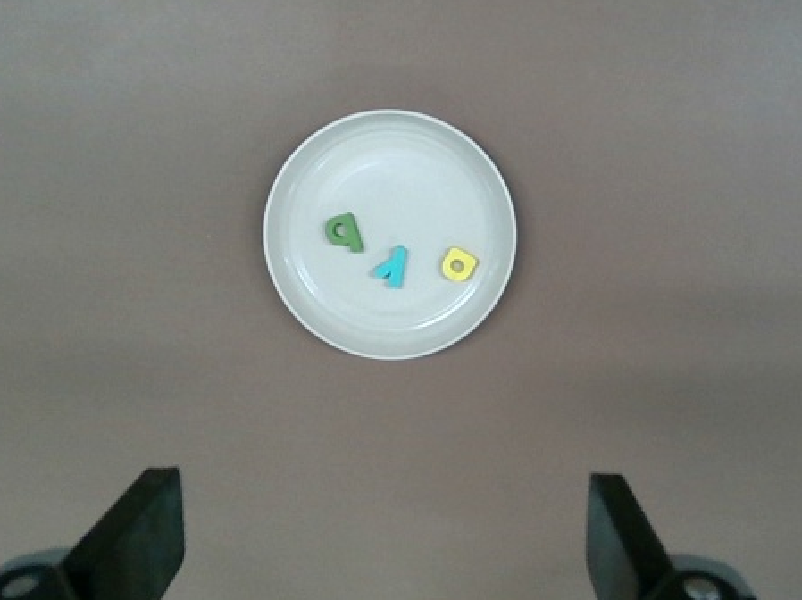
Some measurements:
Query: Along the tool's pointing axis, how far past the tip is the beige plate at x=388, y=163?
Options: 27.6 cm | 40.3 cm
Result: 40.3 cm
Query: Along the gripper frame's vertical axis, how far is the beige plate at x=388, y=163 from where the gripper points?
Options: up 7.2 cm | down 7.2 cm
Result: up 7.2 cm
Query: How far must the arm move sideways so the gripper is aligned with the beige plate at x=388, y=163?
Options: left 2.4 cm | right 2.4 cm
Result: left 2.4 cm
